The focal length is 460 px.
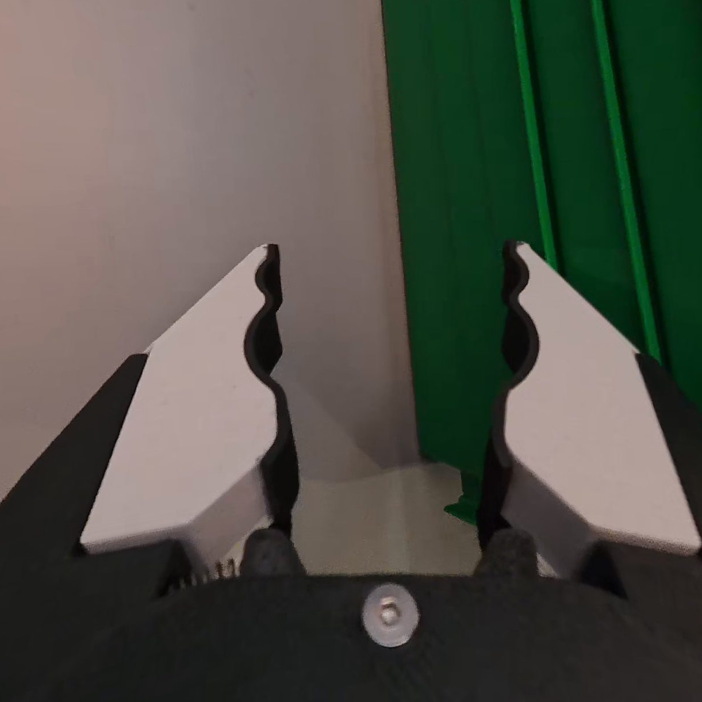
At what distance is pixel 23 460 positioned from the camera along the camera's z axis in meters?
0.166

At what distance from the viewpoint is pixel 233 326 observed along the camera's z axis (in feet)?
0.326

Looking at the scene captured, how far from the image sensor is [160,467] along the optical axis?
0.245 feet

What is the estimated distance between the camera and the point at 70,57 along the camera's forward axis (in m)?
0.172

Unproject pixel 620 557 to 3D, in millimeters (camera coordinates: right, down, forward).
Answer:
(34, 25, 59)

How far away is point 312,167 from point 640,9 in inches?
5.62

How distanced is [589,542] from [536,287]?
60mm

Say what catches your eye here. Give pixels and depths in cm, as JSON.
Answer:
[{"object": "pale table", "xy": [80, 99], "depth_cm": 17.3}, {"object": "green bin", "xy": [678, 158], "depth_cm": 9.6}]

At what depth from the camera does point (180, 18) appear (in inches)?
7.39

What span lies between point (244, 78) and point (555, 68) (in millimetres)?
138

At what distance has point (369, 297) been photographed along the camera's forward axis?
21.9 cm

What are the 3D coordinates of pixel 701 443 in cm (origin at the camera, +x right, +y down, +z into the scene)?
(5.5, 1.4, 7.0)

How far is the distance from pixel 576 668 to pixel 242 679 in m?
0.032

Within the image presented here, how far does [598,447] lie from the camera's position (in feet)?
0.231

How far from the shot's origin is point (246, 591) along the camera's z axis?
5.6 cm
